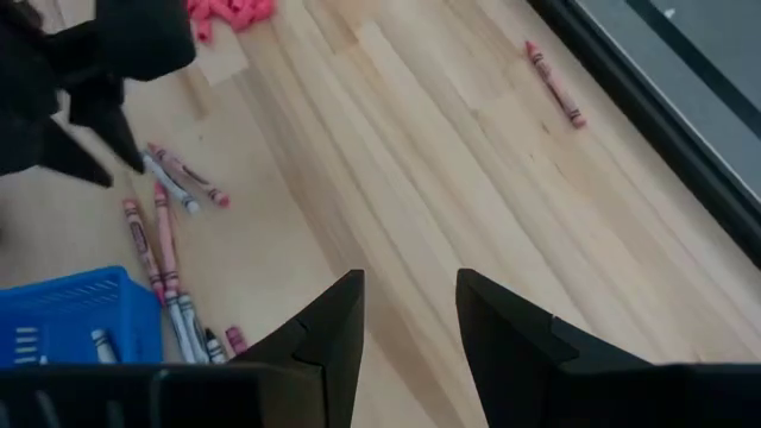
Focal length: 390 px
**Question:** In a 1x2 grid whose cells are indexed by increasing x, which cell contains the pink crayon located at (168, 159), column 1 or column 0?
1. column 1 2. column 0
**Answer:** 2. column 0

**Question:** Is the pink crayon in the direction the gripper goes when it moves right in the camera image?
1. yes 2. no
**Answer:** 2. no

